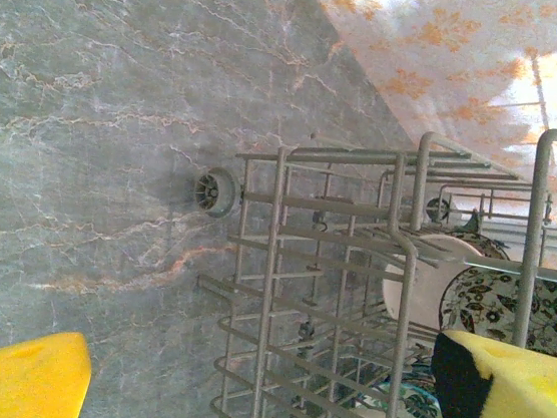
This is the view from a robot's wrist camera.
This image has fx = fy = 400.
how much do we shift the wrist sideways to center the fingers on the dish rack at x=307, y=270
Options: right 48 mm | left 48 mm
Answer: right 48 mm
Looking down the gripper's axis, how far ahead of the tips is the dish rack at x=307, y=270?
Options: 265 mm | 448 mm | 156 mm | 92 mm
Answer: 265 mm
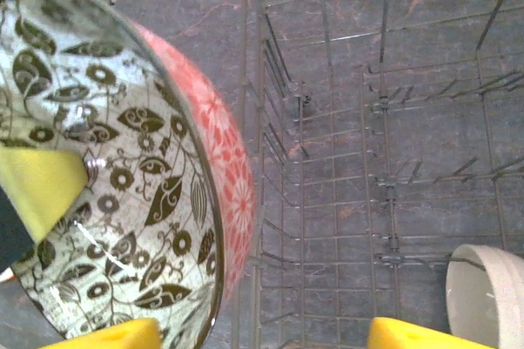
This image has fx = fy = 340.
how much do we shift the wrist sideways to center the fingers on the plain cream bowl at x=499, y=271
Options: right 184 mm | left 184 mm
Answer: right 184 mm
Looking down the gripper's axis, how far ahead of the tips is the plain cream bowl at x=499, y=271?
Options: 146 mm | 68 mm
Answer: 146 mm
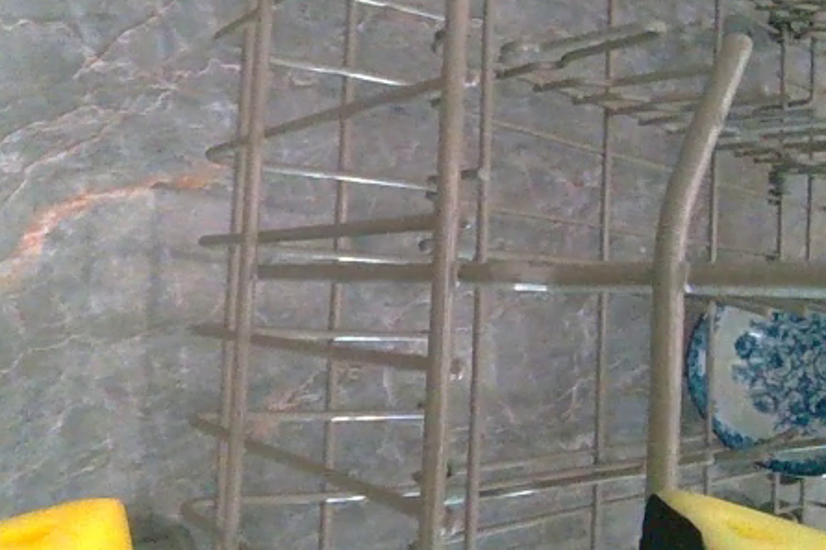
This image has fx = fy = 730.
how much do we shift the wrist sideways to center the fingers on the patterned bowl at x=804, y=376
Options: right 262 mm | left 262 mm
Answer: right 262 mm
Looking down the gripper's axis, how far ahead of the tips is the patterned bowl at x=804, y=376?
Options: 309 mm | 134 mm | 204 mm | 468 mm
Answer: 309 mm
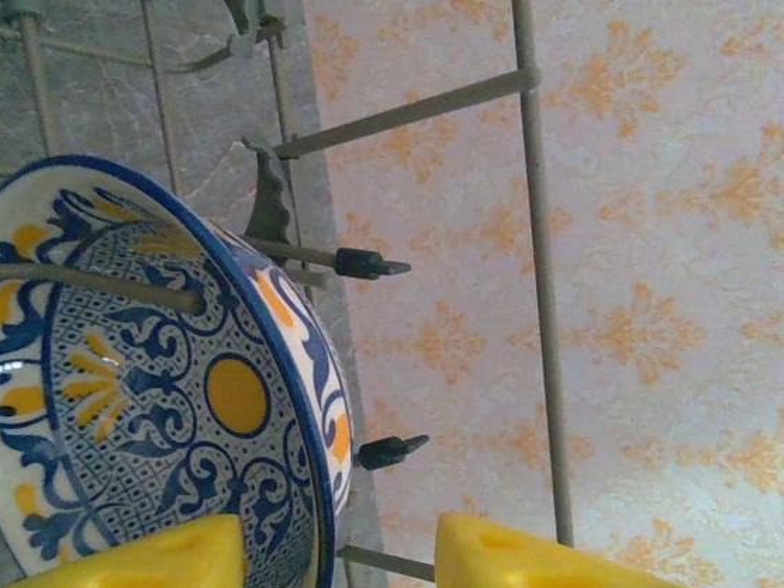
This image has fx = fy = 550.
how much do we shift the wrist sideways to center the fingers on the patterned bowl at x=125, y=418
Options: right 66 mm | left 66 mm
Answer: left 66 mm
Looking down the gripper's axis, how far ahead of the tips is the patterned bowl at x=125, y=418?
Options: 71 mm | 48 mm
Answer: 71 mm
